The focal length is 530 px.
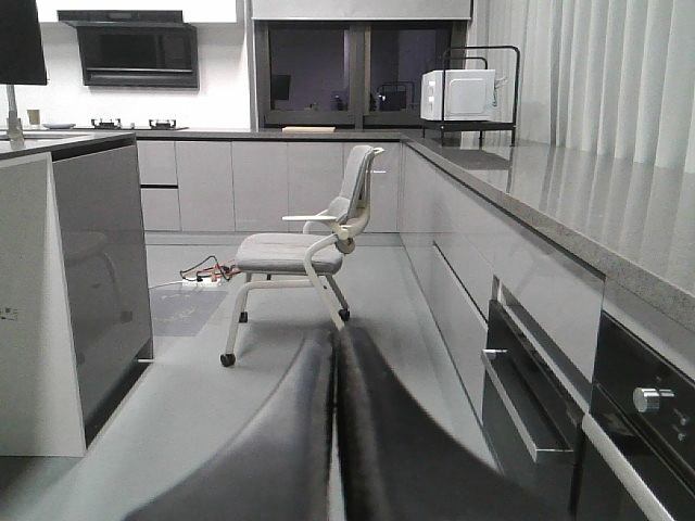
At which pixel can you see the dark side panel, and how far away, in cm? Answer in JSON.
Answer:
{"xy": [103, 272], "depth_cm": 175.6}

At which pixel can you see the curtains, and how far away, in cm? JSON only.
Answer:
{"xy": [586, 76], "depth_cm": 233.5}

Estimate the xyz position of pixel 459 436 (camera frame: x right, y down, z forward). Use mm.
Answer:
(388, 632, 1702)

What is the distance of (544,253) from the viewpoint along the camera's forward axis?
3.448 feet

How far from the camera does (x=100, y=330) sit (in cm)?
174.3

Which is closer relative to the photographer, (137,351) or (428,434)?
(428,434)

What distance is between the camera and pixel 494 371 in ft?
4.375

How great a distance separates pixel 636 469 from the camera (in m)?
0.714

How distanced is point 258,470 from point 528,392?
48.60 inches

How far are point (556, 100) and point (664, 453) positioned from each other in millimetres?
2348

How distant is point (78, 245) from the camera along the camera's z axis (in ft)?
5.188

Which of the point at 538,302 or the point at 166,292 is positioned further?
the point at 166,292

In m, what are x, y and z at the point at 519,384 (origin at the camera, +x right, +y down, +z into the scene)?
(0.416, 0.337, 1.228)

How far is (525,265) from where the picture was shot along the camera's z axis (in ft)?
3.834

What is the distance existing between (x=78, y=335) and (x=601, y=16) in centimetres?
228.2

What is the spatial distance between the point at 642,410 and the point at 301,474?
0.774 m

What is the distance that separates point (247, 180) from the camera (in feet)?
13.060

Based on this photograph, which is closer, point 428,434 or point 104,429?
point 428,434

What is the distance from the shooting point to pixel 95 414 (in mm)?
1717
